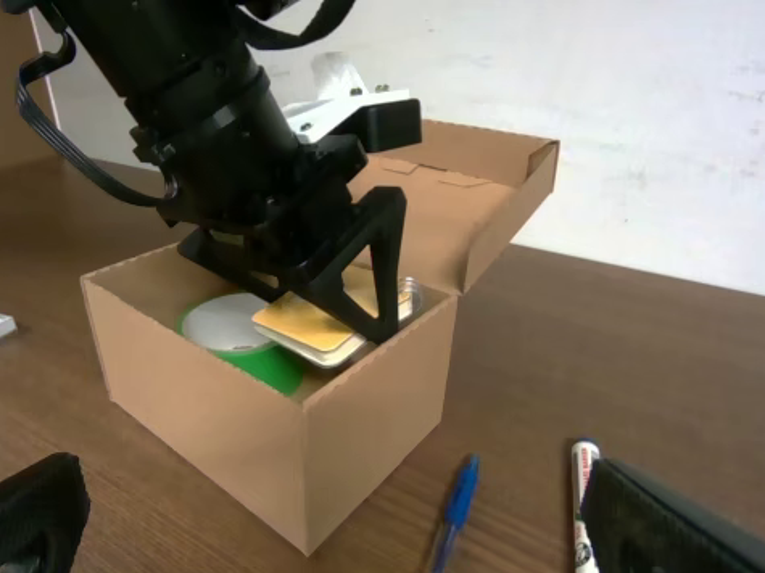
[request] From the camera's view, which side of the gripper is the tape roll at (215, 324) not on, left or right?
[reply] Right
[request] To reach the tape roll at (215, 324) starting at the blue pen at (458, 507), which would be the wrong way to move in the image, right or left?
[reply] Right
